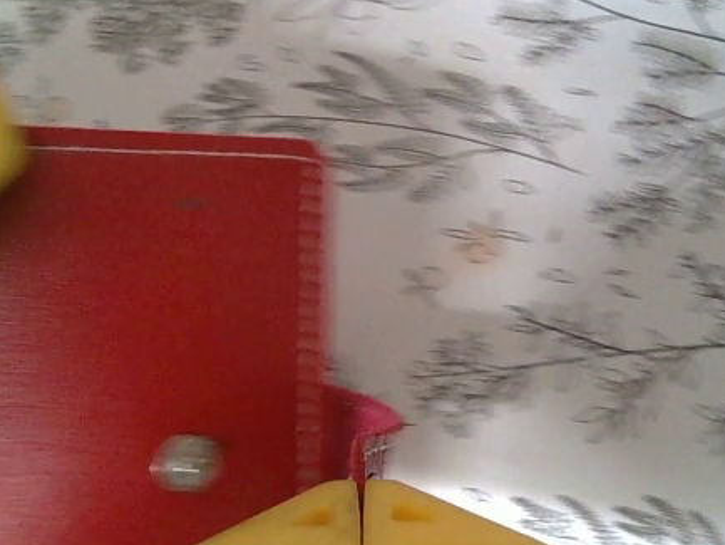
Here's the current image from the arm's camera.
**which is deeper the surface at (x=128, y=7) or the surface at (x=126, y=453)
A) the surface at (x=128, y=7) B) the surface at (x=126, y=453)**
A

